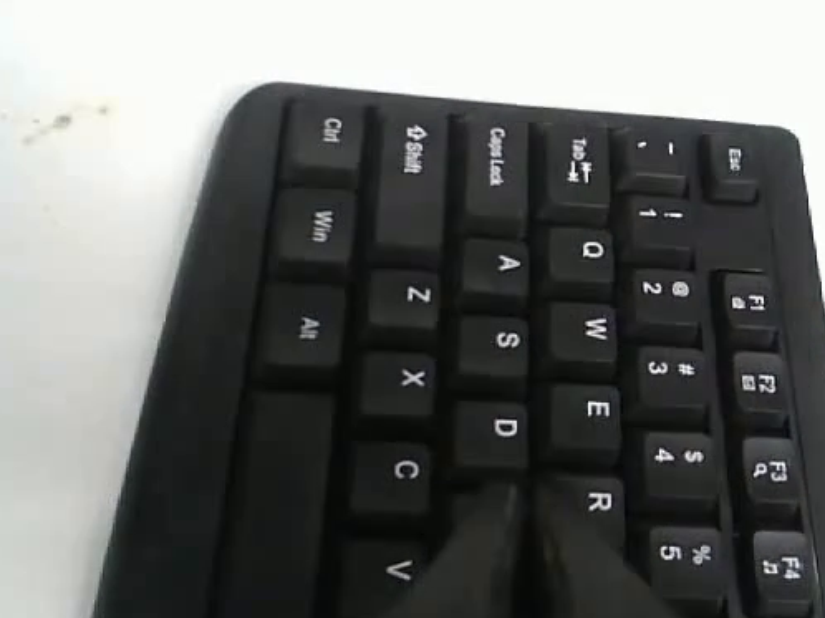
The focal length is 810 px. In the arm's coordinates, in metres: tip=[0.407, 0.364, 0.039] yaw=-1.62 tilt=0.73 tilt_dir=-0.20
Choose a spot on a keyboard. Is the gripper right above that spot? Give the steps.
Keyboard: at (438, 297)
Where the gripper would land: (495, 599)
Error right in the picture: about -0.013 m
Error up in the picture: about 0.061 m
Picture right, in the arm's axes = (cos(yaw), sin(yaw)) = (cos(-1.62), sin(-1.62)) = (-0.049, -0.999)
Picture up, in the arm's axes = (-sin(yaw), cos(yaw)) = (0.999, -0.049)
Move = error right * picture right + error up * picture up = -0.013 * (-0.049, -0.999) + 0.061 * (0.999, -0.049) = (0.062, 0.010) m
New position = tip + move = (0.407, 0.364) + (0.062, 0.010) = (0.469, 0.374) m
Length of the move = sqrt(0.062^2 + 0.010^2) = 0.063 m
Lined up (within 0.02 m)? 0.063 >= 0.02, so no
